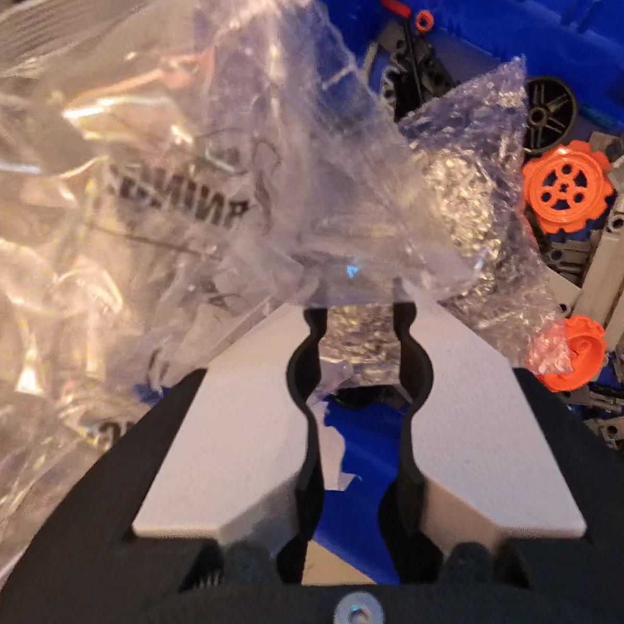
Q: So how far away from us is point (x=257, y=390) in this picture?
A: 8.9 centimetres
Q: Would point (x=94, y=380) be more than 7 centimetres from the camera in this shot? Yes or no?
A: yes
Q: Is the black wheel seen at (x=550, y=112) nearer to the point the photo was taken from than point (x=240, y=118)? Yes or no?
A: no
